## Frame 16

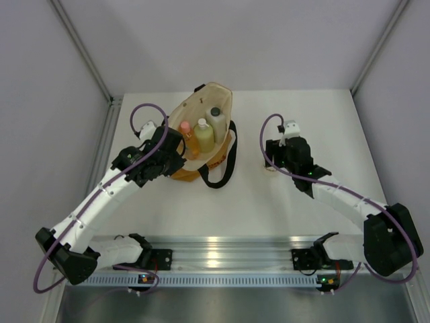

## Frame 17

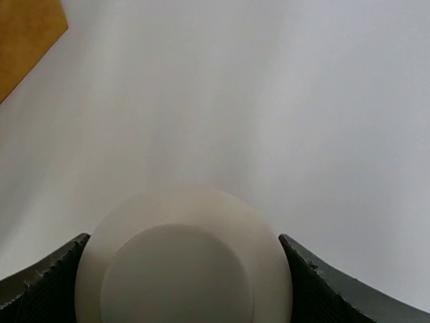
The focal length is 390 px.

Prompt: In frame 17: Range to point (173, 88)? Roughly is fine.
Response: 293 mm

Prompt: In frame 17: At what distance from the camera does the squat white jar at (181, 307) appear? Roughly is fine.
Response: 98 mm

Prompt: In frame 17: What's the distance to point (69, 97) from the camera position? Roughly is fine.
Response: 293 mm

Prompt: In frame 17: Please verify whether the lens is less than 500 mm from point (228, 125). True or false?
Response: true

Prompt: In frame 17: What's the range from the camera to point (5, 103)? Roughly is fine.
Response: 293 mm

